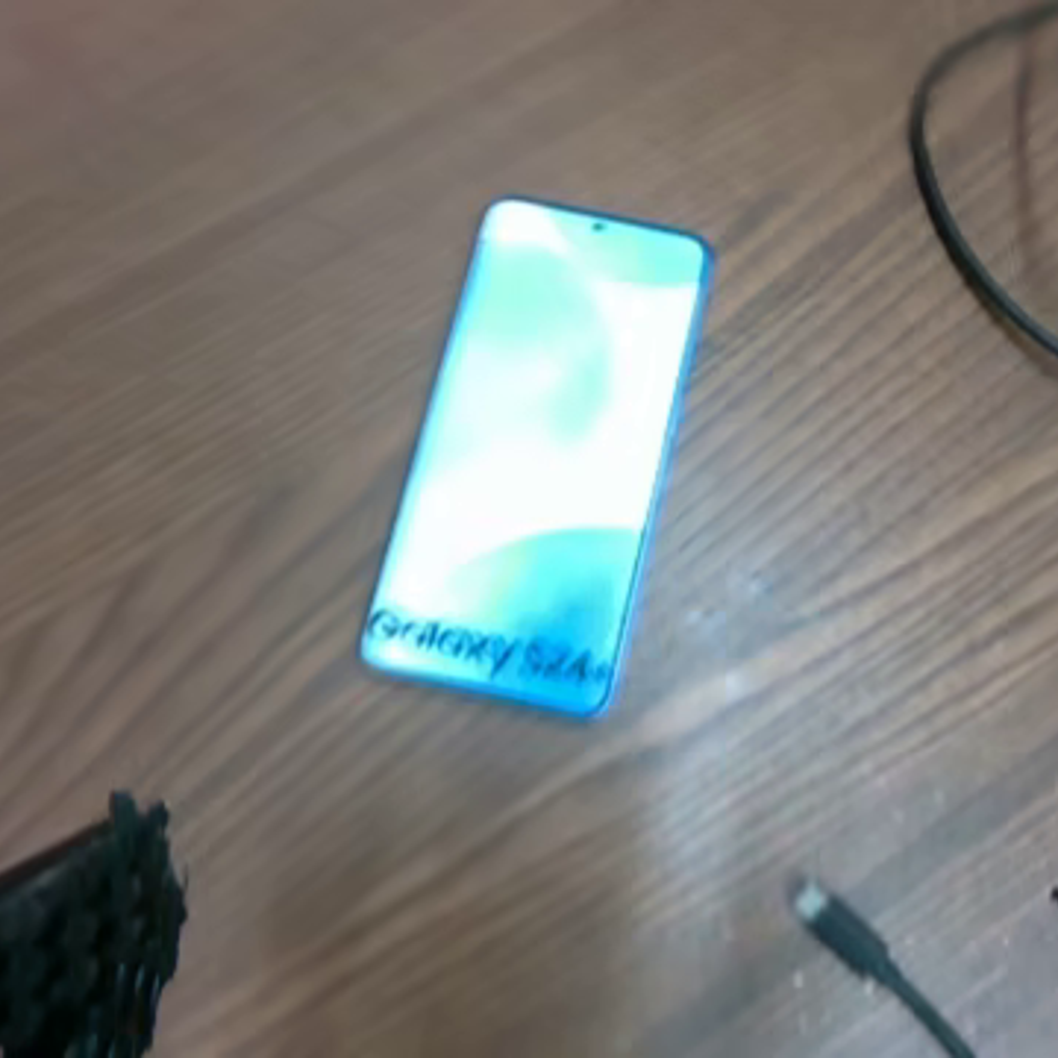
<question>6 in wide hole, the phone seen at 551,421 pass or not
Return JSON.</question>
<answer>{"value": true}</answer>
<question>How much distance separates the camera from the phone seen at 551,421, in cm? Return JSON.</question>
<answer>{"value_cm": 29.4}</answer>
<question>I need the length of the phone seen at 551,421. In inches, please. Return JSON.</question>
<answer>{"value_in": 6.2}</answer>
